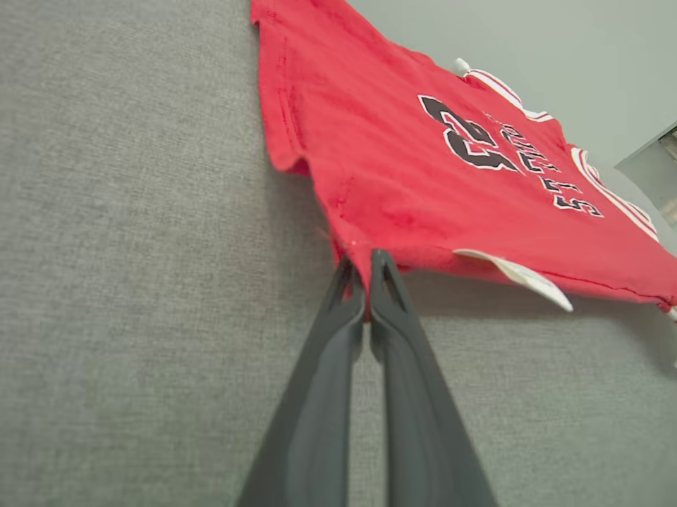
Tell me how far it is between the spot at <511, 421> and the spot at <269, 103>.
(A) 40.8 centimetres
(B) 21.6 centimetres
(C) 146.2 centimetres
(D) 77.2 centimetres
(B)

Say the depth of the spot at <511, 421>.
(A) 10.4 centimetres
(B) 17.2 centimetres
(B)

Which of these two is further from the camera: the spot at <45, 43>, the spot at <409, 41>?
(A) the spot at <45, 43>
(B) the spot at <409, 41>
(B)

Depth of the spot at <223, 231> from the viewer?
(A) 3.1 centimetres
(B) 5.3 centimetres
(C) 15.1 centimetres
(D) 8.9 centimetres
(C)

